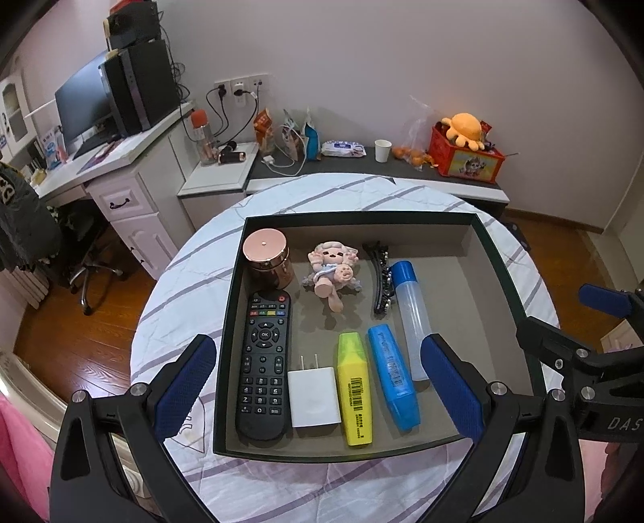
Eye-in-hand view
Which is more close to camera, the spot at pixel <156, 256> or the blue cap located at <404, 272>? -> The blue cap located at <404, 272>
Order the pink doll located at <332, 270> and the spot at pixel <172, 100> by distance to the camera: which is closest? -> The pink doll located at <332, 270>
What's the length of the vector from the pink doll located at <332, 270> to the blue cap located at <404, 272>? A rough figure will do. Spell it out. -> Eight centimetres
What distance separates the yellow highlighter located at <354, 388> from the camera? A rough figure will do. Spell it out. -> Nineteen centimetres
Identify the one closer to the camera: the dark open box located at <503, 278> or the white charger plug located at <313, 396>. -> The white charger plug
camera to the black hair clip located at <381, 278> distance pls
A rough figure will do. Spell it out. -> Twenty-six centimetres
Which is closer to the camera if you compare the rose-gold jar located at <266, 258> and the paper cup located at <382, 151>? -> The rose-gold jar
